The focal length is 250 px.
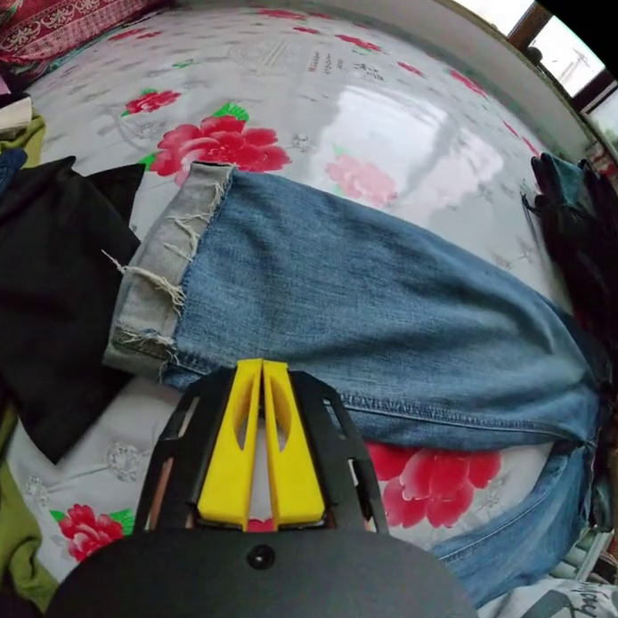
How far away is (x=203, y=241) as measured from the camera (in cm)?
20.0

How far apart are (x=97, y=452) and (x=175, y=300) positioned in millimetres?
156

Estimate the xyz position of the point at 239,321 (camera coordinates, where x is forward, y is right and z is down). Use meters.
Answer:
(0.187, -0.053, 0.008)

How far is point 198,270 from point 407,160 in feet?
1.115

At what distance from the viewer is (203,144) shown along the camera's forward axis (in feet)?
0.848

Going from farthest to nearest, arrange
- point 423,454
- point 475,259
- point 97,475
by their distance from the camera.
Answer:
point 475,259 > point 423,454 > point 97,475

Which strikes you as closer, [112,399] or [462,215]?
[112,399]

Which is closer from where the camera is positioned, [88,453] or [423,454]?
[88,453]

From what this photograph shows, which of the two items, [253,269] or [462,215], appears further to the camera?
[462,215]

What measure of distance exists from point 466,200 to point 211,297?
403 millimetres

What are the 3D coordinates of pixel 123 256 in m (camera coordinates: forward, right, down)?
(0.182, -0.160, -0.055)

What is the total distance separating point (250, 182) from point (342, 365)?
0.188 metres

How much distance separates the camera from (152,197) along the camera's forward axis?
0.222m

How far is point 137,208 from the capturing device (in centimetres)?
21.4

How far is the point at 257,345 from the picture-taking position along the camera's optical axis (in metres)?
0.184

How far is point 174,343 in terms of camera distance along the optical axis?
0.160 metres

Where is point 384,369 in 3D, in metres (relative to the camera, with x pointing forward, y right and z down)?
(0.205, 0.065, 0.049)

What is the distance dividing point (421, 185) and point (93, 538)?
1.879 feet

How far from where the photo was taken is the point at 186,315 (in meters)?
0.171

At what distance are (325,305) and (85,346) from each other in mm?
210

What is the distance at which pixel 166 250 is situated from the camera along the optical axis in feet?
0.600

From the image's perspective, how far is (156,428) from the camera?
0.525 ft

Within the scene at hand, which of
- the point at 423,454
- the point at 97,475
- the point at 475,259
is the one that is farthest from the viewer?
the point at 475,259
